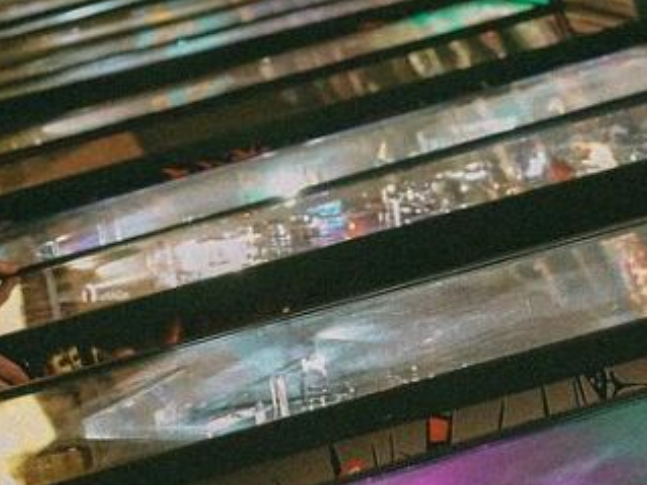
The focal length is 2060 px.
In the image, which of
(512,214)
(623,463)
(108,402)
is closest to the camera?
(623,463)

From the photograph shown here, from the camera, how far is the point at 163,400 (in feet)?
6.57

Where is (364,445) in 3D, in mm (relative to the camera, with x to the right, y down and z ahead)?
(38, 191, 1959)

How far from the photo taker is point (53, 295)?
8.43 feet

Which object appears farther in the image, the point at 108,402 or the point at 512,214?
the point at 512,214

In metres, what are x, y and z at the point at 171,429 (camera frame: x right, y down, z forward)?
(-0.14, 0.17, 1.87)

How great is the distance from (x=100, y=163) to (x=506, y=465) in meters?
2.09

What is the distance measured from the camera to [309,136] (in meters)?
3.61

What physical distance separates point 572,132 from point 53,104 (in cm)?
188

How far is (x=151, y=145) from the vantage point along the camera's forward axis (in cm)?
374

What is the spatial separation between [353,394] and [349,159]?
149 cm

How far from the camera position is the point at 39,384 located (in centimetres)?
209

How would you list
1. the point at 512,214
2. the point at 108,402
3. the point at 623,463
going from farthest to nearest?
the point at 512,214, the point at 108,402, the point at 623,463

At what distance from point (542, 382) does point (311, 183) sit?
132 centimetres

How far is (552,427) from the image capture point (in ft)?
5.45

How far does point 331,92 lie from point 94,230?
0.85 metres

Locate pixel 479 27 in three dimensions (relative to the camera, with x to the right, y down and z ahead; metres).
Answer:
(0.31, -0.43, 4.15)

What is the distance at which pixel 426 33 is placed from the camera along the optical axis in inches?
166

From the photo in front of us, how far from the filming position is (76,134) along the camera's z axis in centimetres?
402

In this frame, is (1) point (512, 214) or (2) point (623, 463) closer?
(2) point (623, 463)

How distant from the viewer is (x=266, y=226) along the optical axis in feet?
9.12

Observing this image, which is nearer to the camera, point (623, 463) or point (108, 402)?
point (623, 463)

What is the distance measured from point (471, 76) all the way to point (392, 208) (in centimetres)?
102
